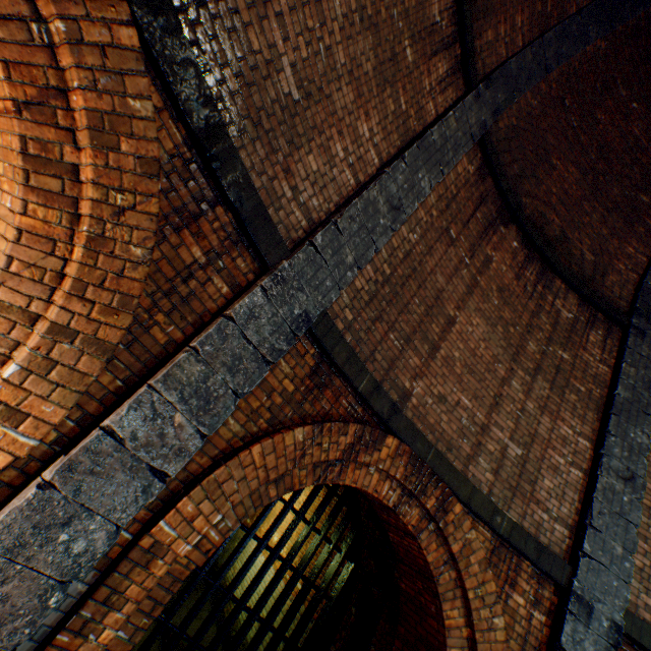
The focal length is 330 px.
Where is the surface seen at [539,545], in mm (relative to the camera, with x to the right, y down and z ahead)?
(2834, 2915, 4309)

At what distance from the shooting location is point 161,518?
2.50 m

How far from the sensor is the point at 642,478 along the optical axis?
16.1ft

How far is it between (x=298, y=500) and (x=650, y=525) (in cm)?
758

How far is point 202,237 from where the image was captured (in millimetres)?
2645

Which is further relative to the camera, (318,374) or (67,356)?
(318,374)

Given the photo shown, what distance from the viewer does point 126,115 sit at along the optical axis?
1993 millimetres

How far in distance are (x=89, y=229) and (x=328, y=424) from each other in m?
2.64

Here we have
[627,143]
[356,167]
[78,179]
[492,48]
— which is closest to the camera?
[78,179]

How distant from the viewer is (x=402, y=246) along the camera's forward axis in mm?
4500

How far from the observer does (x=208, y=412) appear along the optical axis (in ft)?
8.63

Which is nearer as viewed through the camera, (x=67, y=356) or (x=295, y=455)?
(x=67, y=356)

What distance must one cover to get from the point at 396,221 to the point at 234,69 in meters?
2.33

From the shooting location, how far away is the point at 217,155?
2.50 m

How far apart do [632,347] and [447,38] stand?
6.23 metres

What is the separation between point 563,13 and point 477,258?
542 centimetres

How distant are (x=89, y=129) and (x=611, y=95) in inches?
405

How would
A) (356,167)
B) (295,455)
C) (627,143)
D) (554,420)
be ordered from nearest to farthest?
(295,455)
(356,167)
(554,420)
(627,143)

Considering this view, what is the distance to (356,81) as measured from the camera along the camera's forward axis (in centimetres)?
359

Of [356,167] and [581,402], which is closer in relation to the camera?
[356,167]

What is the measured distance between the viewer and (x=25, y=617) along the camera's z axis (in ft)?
6.43

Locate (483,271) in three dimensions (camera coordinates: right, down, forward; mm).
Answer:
(2735, -941, 5629)

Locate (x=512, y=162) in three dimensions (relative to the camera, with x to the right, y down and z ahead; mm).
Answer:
(3725, -3258, 6496)
